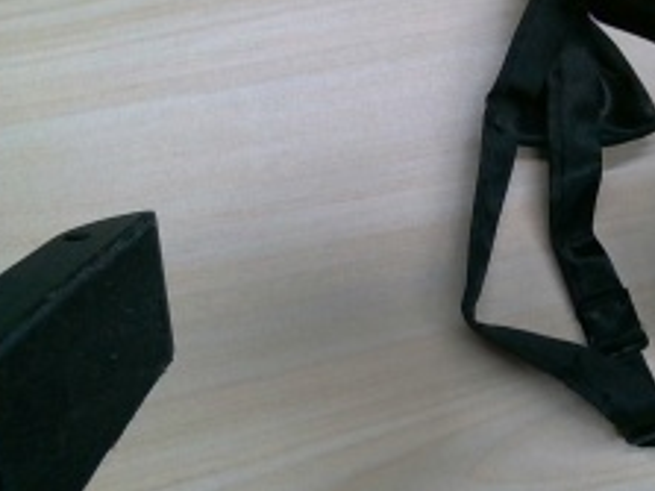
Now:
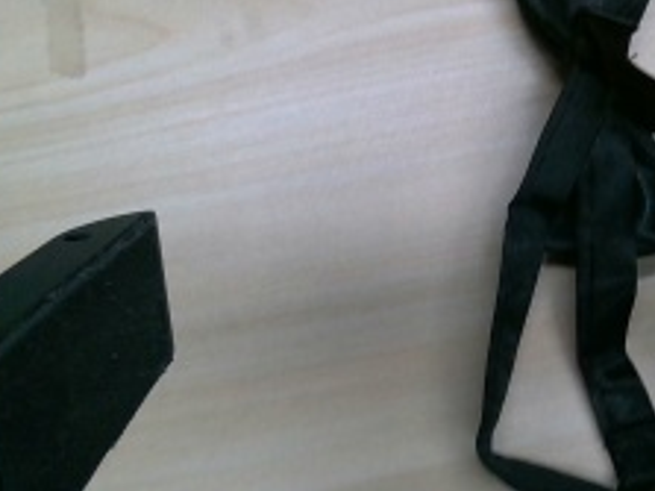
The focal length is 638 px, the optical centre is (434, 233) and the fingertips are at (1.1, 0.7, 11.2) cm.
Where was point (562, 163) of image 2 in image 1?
[532, 63]
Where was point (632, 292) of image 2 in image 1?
[598, 179]
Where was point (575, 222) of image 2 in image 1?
[545, 117]
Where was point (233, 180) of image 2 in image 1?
[230, 82]
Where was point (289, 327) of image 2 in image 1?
[286, 214]
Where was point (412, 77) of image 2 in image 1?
out of view
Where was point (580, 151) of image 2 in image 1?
[548, 52]
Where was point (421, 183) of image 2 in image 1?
[405, 85]
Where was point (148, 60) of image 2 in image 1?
out of view
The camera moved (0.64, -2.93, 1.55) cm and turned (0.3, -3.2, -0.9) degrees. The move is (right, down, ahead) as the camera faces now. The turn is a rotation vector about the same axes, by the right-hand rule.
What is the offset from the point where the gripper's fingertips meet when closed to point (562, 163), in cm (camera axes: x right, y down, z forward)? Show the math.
Match in image 1: (532, 63)
Lens distortion: small
With the camera's turn undone = (532, 63) rotated by (-0.3, 3.2, 0.9) degrees = (571, 67)
Disparity in y = 67 - 163 = -96 px
Pixels from centre = 67 - 233 = -166 px
Depth = (focal length * move down - pixels from centre * move ahead) / disparity = (638 * (-2.93) - (-166) * 1.55) / (-96) = (-1869.34 - (-257.3)) / (-96) = -1612.04 / (-96) = 16.8 cm
Right of the camera = (x - centre x) * depth / focal length = (562 - 434) * 16.8 / 638 = 3.4 cm
Down from the camera = (y - centre y) * depth / focal length = (163 - 233) * 16.8 / 638 = -1.8 cm
Offset = (right, down, depth) - fingertips = (3.4, -1.8, 16.8) - (1.1, 0.7, 11.2) = (2.3, -2.5, 5.6) cm
Between the fingers? no
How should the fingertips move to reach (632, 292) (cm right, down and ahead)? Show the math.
Match in image 1: (598, 179)
Lens distortion: small
With the camera's turn undone = (598, 179) rotated by (-0.3, 3.2, 0.9) degrees = (637, 184)
Disparity in y = 184 - 292 = -108 px
Pixels from centre = 184 - 233 = -49 px
Depth = (focal length * move down - pixels from centre * move ahead) / disparity = (638 * (-2.93) - (-49) * 1.55) / (-108) = (-1869.34 - (-75.95)) / (-108) = -1793.39 / (-108) = 16.6 cm
Right of the camera = (x - centre x) * depth / focal length = (632 - 434) * 16.6 / 638 = 5.2 cm
Down from the camera = (y - centre y) * depth / focal length = (292 - 233) * 16.6 / 638 = 1.5 cm
Offset = (right, down, depth) - fingertips = (5.2, 1.5, 16.6) - (1.1, 0.7, 11.2) = (4.1, 0.8, 5.4) cm
Between the fingers? no
